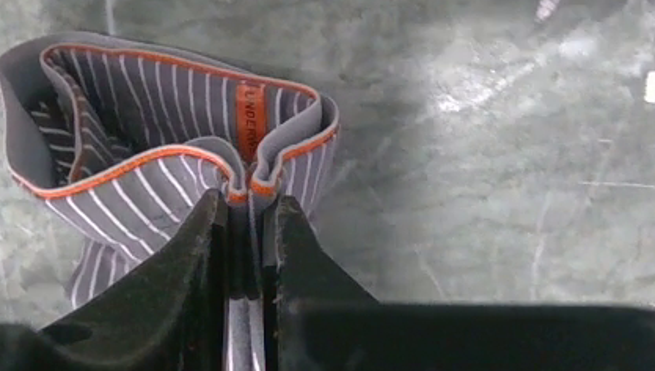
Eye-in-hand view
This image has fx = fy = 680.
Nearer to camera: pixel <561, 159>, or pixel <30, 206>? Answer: It looks like pixel <561, 159> is nearer.
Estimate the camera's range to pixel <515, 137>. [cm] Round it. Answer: Somewhere near 18 cm.
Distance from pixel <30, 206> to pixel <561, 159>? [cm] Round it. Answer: Around 21 cm, point to point.
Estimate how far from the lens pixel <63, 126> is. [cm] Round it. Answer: Looks like 19 cm.
